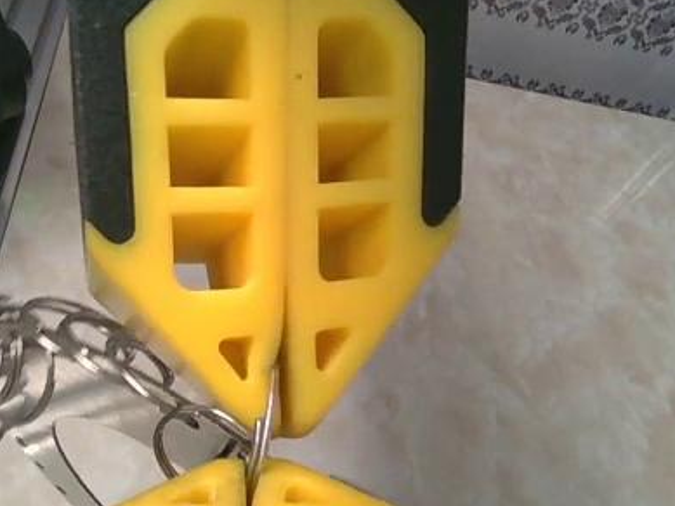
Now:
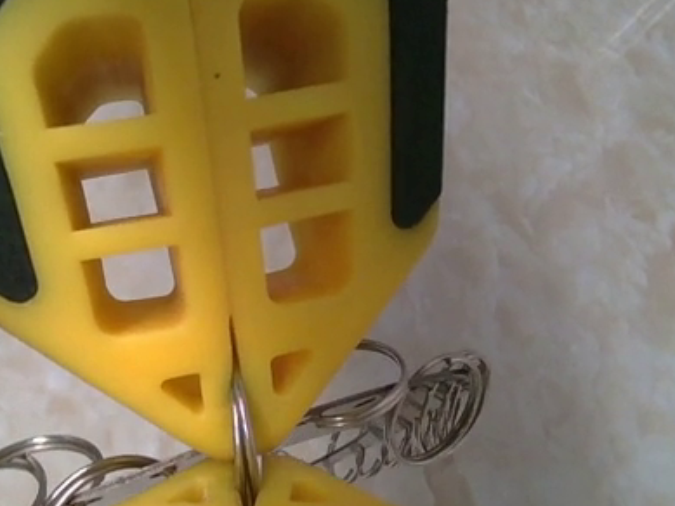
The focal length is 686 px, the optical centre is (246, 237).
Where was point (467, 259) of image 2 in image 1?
[465, 417]
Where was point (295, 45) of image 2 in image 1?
moved
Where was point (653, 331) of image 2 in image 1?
[658, 499]
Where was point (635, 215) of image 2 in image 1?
[632, 378]
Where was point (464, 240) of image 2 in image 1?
[462, 398]
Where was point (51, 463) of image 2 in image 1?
out of view
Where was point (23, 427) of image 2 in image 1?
out of view
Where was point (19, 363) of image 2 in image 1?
out of view
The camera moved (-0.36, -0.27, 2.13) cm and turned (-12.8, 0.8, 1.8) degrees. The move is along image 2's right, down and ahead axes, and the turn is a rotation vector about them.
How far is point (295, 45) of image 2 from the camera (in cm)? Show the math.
Match in image 1: it moved, so can't triangulate
Depth by eye ~ 8.1 cm
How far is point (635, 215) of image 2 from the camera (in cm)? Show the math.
Match in image 1: (632, 378)
Lens distortion: small
Without the rotation = (632, 378) rotated by (12.8, -0.8, -1.8) degrees = (614, 211)
Disparity in x = 614 - 635 = -21 px
Pixels from centre = 614 - 246 = 368 px
Depth = (focal length * move right - pixels from centre * move ahead) / disparity = (686 * (-0.36) - 368 * 2.13) / (-21) = (-246.96 - 783.84) / (-21) = -1030.8 / (-21) = 49.1 cm
